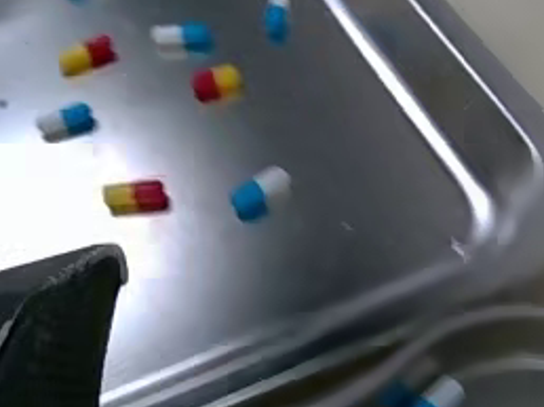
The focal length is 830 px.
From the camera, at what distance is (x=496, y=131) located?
268 mm

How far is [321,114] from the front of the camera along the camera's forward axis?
30.8 centimetres

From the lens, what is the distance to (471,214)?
269 millimetres

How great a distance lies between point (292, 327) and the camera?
249mm

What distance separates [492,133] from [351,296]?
0.237ft

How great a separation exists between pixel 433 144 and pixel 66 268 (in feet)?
0.721

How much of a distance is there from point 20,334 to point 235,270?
0.637ft

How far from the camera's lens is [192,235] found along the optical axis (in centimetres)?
27.9

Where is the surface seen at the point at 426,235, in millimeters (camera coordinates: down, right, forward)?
(10, 50, 266)

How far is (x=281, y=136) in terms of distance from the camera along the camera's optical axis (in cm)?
30.4

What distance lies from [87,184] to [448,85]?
0.133 meters

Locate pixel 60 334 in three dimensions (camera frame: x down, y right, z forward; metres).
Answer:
(0.013, -0.021, 0.083)

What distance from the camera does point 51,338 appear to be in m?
0.081

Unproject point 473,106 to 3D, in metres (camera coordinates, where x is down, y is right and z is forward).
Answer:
(-0.033, 0.068, 0.277)

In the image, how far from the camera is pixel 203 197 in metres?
0.290

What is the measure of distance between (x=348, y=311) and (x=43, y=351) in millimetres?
177

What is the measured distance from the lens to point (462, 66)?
0.282 m

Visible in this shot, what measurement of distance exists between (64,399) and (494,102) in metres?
0.214
